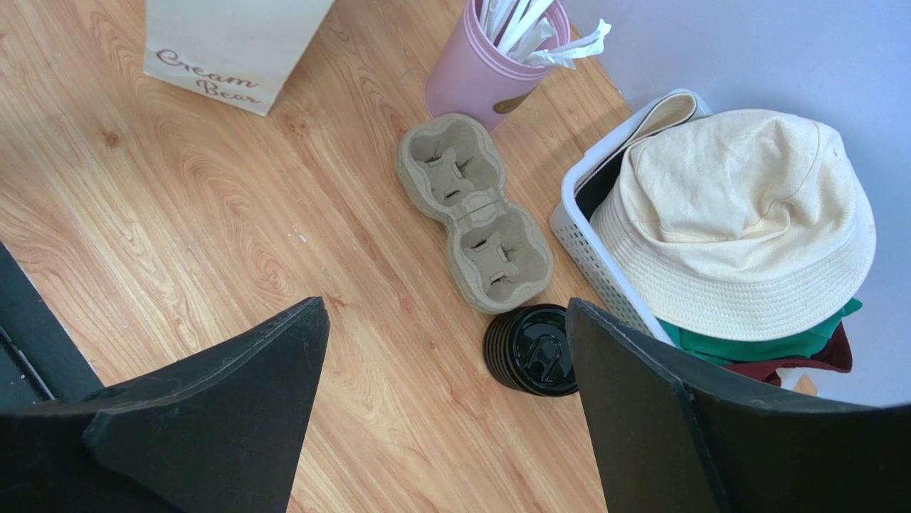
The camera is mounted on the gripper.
Query: fingertips to the brown pulp cup carrier at (450, 162), forward component along the tool axis only?
(A) 19.2 centimetres
(B) 57.8 centimetres
(C) 33.3 centimetres
(D) 11.1 centimetres
Result: (C) 33.3 centimetres
Query: How much lateral travel brings the tool tip in line with the white bag at (225, 45)?
(A) left 19.1 centimetres
(B) right 19.1 centimetres
Result: (A) left 19.1 centimetres
Query: How far to the side of the end effector does the brown pulp cup carrier at (450, 162) lie?
Result: Right 0.1 centimetres
Query: The lid at (539, 348) is on the left or the right of the end effector?
(A) left
(B) right
Result: (B) right
Query: Compute the distance along the gripper's forward axis from the finger tips to the lid at (539, 348).
(A) 6.8 centimetres
(B) 13.5 centimetres
Result: (B) 13.5 centimetres
Query: What forward advance puts the fingertips level with the white bag at (225, 45)?
(A) 30.2 centimetres
(B) 18.7 centimetres
Result: (A) 30.2 centimetres
